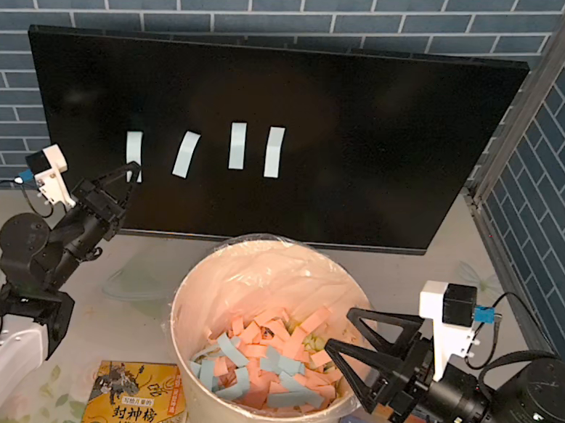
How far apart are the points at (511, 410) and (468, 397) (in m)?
0.05
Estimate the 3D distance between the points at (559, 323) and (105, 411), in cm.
85.6
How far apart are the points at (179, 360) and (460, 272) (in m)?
0.73
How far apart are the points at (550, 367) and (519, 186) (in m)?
0.80
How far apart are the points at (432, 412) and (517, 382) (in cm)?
9.7
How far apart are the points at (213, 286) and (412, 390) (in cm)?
34.6
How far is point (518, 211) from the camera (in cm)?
113.6
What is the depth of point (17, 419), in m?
0.89
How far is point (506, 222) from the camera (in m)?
1.18
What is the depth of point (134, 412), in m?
0.88
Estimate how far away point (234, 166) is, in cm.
73.5
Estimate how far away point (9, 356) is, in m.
0.55
